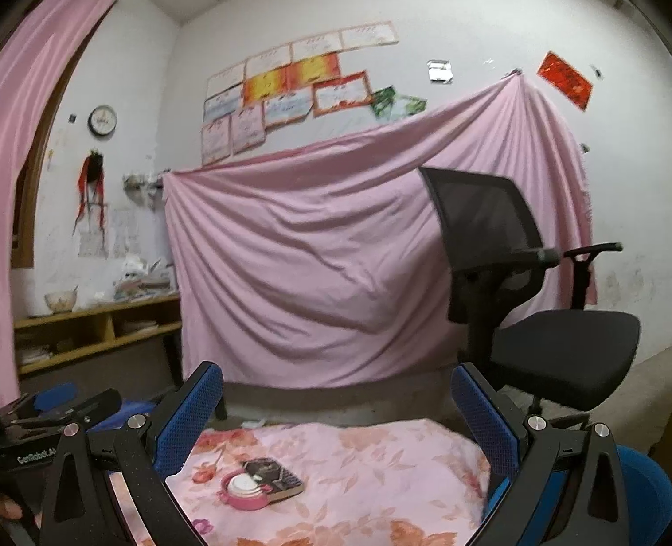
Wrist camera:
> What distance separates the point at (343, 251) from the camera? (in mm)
1057
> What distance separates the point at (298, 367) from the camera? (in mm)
1074
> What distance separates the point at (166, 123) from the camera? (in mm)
1358
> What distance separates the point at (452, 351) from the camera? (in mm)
957
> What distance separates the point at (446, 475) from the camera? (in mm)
207
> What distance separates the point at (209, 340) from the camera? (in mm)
1146
